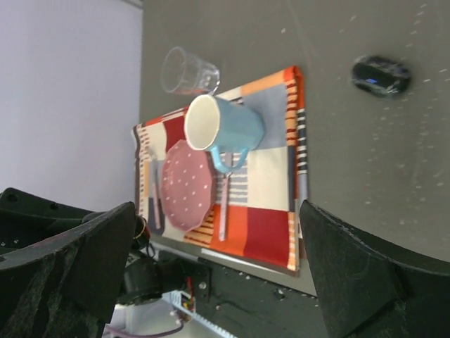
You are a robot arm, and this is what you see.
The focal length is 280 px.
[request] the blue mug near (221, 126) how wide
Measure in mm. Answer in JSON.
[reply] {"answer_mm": 115}
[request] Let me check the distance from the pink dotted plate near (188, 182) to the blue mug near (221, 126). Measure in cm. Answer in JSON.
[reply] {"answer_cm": 25.0}
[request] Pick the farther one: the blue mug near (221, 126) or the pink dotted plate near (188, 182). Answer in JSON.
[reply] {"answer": "pink dotted plate"}
